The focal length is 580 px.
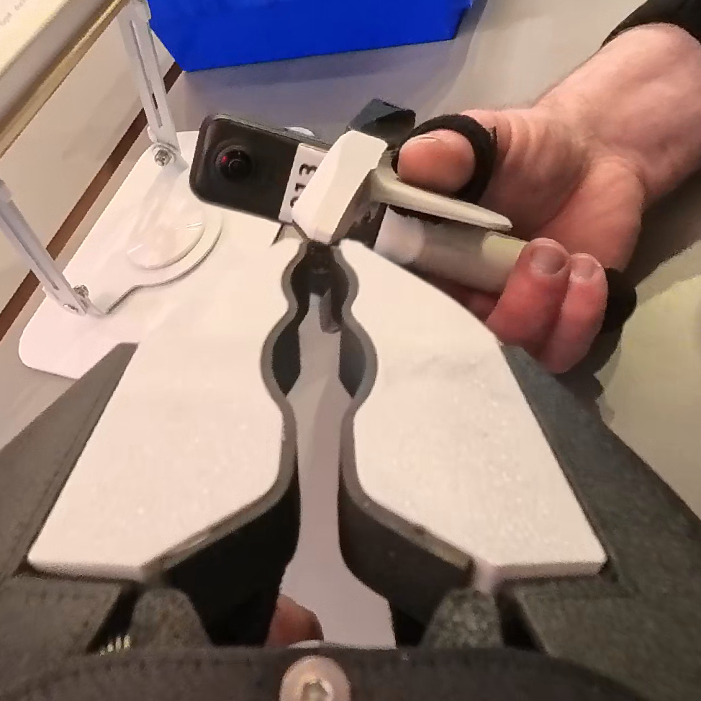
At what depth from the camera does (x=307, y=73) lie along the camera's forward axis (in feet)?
1.503

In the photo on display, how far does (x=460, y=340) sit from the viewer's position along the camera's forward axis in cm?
9.7

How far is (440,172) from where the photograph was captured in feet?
0.582

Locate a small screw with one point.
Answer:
(329,309)

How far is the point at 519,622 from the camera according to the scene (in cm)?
6.3

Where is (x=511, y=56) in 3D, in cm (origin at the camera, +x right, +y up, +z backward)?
(11.1, 20.9, -39.0)

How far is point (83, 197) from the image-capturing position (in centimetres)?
47.1

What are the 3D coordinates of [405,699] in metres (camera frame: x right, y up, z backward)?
(0.004, -0.029, -0.053)

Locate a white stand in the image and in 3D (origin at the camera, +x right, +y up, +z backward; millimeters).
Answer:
(94, 314), at (-171, 28, -375)

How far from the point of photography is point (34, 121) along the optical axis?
22.49 inches

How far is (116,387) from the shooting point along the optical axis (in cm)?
8.5

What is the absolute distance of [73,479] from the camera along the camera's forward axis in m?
0.072
